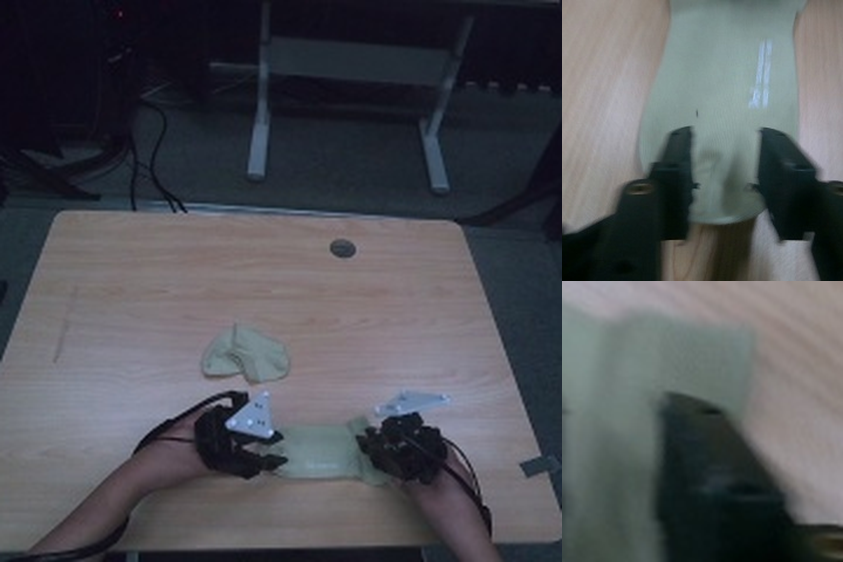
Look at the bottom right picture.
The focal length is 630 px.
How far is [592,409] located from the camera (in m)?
0.12

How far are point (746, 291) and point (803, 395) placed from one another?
0.03 metres

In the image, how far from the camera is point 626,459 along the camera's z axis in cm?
10.5

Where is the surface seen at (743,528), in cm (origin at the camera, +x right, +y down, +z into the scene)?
(0.4, 1.2, 7.6)

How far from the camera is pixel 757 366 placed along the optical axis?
0.14 meters

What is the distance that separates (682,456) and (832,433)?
5.8 centimetres

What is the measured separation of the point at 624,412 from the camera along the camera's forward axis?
0.11m

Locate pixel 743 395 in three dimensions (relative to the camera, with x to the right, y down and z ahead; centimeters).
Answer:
(0.8, -0.5, 13.6)

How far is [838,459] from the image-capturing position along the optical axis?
0.449 ft

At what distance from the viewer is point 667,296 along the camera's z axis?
0.14 meters

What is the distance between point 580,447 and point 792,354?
0.06 meters

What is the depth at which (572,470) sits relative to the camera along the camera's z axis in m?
0.10

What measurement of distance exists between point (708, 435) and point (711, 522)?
0.054 ft

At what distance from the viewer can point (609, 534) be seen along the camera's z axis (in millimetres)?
98

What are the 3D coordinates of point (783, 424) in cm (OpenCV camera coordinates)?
(1.6, 0.1, 13.7)

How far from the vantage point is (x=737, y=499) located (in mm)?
76
